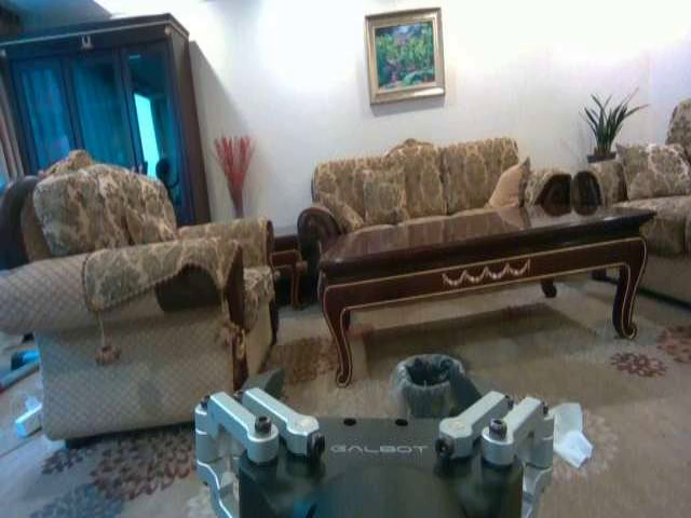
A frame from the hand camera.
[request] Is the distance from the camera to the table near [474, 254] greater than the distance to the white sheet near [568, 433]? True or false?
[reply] true
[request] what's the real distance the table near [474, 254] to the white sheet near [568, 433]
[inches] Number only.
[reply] 28
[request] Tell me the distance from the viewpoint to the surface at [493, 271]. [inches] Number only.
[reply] 69
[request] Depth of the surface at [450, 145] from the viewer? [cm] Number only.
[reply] 345
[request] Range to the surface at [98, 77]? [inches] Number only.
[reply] 125
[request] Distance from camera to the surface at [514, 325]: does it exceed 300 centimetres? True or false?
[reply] false
